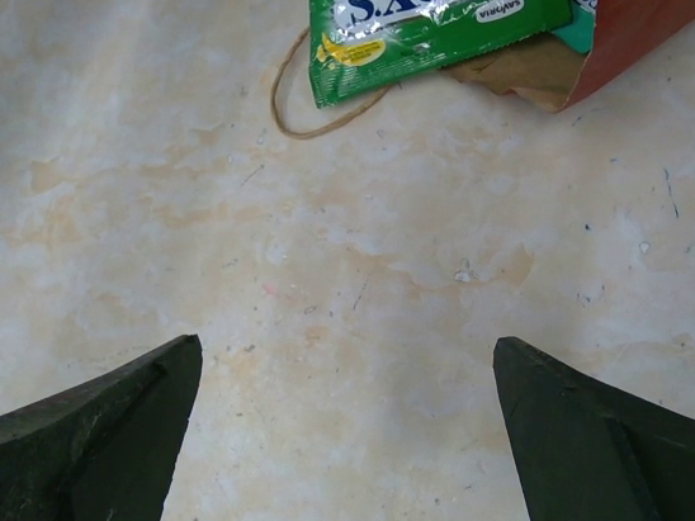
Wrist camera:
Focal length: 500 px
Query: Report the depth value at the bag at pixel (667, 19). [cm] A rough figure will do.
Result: around 18 cm
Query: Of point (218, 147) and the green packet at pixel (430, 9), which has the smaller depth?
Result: the green packet at pixel (430, 9)
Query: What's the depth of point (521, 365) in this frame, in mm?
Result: around 126 mm
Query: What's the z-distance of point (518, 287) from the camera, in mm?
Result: around 240 mm
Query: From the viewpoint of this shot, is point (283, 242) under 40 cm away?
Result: yes
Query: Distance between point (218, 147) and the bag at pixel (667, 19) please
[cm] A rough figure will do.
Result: around 25 cm
